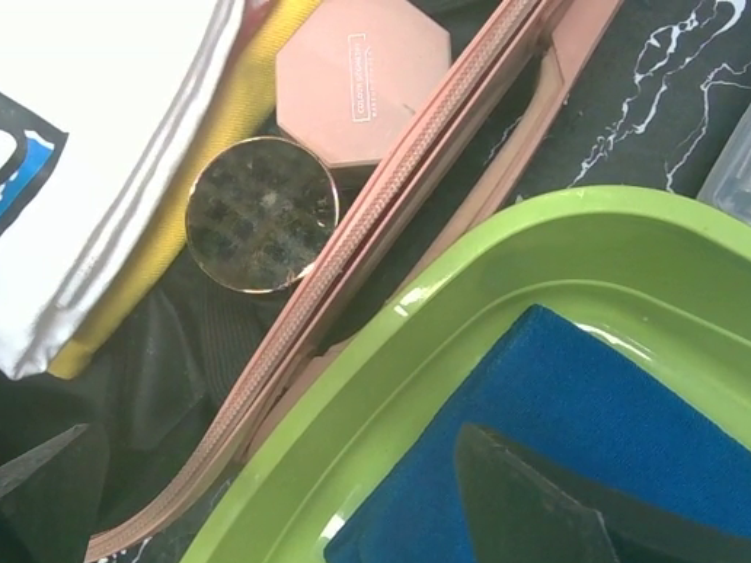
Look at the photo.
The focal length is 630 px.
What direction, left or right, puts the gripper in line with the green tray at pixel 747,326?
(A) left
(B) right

(B) right

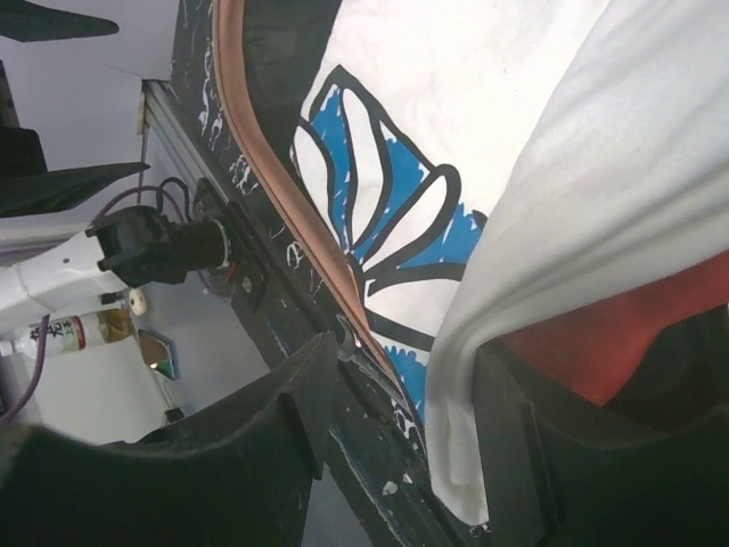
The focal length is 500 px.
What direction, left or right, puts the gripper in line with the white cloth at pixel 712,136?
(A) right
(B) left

(A) right

